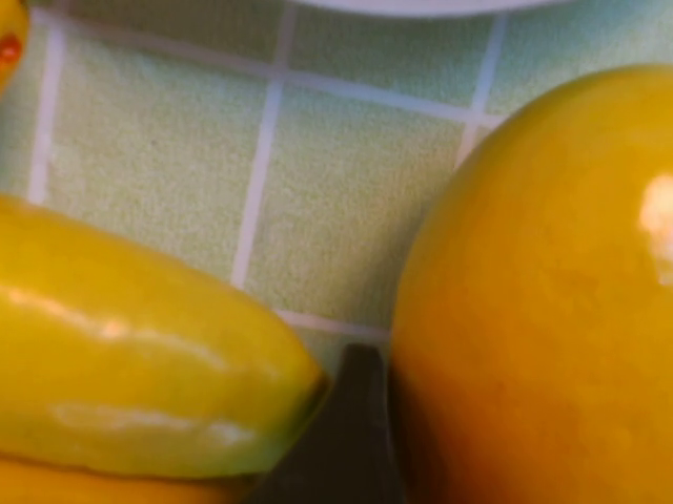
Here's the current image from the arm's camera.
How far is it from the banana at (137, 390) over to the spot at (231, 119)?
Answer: 4.9 cm.
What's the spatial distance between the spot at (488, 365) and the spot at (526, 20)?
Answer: 6.6 cm.
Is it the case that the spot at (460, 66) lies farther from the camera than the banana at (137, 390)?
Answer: Yes.
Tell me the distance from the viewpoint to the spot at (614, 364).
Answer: 7.6 cm.
